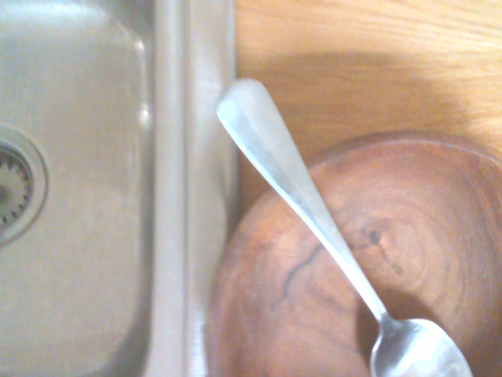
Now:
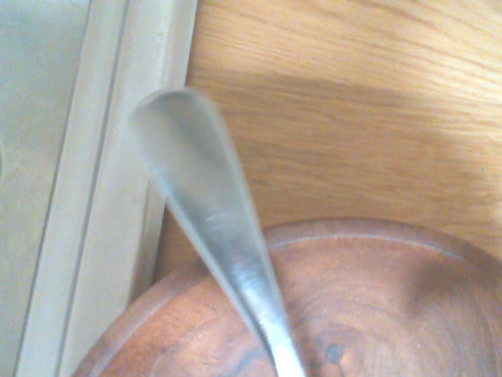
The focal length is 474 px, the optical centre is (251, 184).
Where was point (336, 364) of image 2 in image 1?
[377, 244]
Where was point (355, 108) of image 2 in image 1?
[359, 69]
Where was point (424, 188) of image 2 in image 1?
[417, 118]
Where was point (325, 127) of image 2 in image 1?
[341, 86]
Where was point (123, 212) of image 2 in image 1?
[210, 166]
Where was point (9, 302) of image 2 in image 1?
[140, 242]
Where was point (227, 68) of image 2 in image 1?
[263, 54]
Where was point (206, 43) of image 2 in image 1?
[245, 38]
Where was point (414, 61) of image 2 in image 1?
[395, 29]
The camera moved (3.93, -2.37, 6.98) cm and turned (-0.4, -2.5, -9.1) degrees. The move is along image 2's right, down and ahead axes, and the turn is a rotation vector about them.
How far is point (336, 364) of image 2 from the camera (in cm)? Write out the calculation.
In image 1: (377, 244)
Lens distortion: small
Corrected for the turn = (377, 244) rotated by (0.4, 2.5, 9.1) degrees = (388, 262)
Shift in y = 262 - 364 = -102 px
Pixels from centre = 262 - 184 = 78 px
Depth = (focal length * move down - pixels from centre * move ahead) / shift = (474 * (-2.37) - 78 * 6.98) / (-102) = (-1123.38 - 544.44) / (-102) = -1667.82 / (-102) = 16.4 cm
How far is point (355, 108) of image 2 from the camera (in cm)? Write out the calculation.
In image 1: (359, 69)
Lens distortion: small
Corrected for the turn = (359, 69) rotated by (0.4, 2.5, 9.1) degrees = (399, 85)
Shift in x = 399 - 355 = 44 px
Pixels from centre = 399 - 251 = 148 px
Depth = (focal length * move right - pixels from centre * move ahead) / shift = (474 * 3.93 - 148 * 6.98) / 44 = (1862.82 - 1033.04) / 44 = 829.78 / 44 = 18.9 cm
